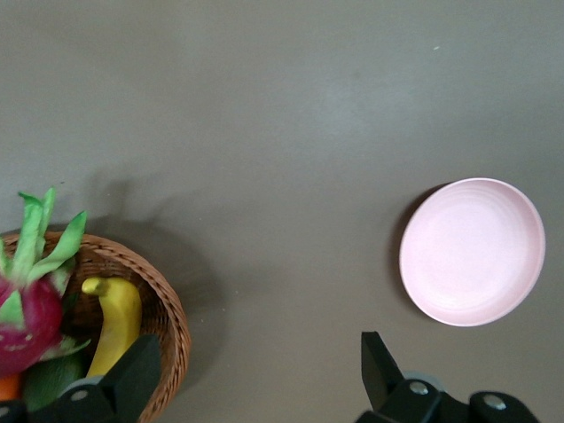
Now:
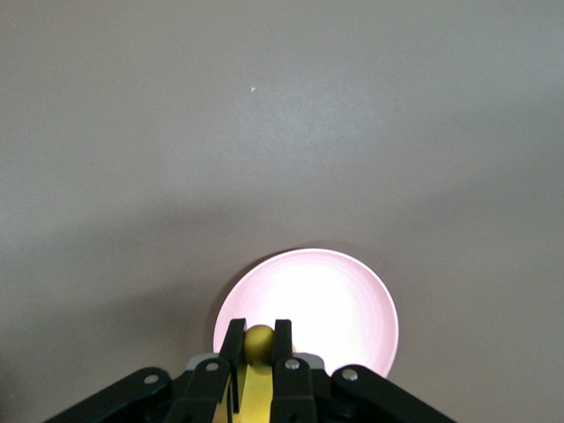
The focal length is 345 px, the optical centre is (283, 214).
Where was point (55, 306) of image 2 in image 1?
[279, 217]
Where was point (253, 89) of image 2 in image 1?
[436, 47]
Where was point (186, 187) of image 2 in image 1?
[384, 124]
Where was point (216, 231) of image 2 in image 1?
[404, 160]
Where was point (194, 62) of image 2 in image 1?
[397, 23]
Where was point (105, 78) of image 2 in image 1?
[329, 34]
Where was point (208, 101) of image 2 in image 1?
[405, 55]
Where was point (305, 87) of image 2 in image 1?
[480, 44]
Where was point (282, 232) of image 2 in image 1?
[453, 164]
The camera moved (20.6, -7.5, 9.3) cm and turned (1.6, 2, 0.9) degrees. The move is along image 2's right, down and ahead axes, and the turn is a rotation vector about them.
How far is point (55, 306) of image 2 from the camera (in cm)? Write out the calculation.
Match in image 1: (279, 217)
Lens distortion: small
Corrected for the turn = (279, 217) rotated by (-1.6, -2, -0.9) degrees = (267, 227)
Disparity in x = 267 − 55 = 212 px
Pixels from centre = 267 − 283 = -16 px
Depth = (focal length × move right − pixels from centre × move ahead) / disparity = (345 × 20.6 − (-16) × 9.3) / 212 = (7107 − (-148.8)) / 212 = 7255.8 / 212 = 34.2 cm
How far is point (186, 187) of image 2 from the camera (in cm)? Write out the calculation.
Match in image 1: (384, 124)
Lens distortion: small
Corrected for the turn = (384, 124) rotated by (-1.6, -2, -0.9) degrees = (369, 134)
Disparity in x = 369 − 186 = 183 px
Pixels from centre = 369 − 283 = 86 px
Depth = (focal length × move right − pixels from centre × move ahead) / disparity = (345 × 20.6 − 86 × 9.3) / 183 = (7107 − 799.8) / 183 = 6307.2 / 183 = 34.5 cm
